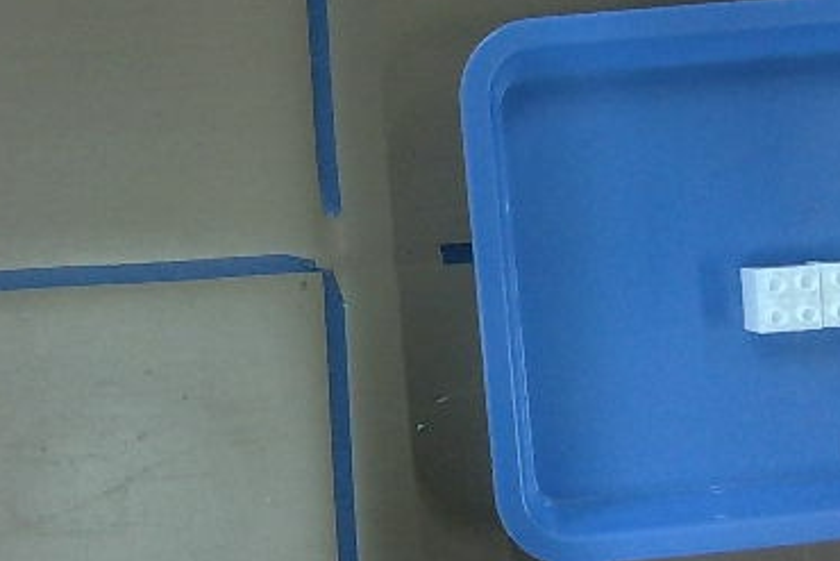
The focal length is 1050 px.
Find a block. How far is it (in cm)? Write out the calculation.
Location: (779, 294)
Edges: (742, 302), (819, 296)
Apparent size = sqrt((819 - 742)**2 + (302 - 296)**2) = 77 px
Actual size ~ 3.7 cm
Distance = focal length * actual size / apparent size = 1050 * 3.7 / 77 = 50.5 cm
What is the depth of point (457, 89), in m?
0.532
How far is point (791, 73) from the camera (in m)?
0.535
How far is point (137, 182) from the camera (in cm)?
52.8
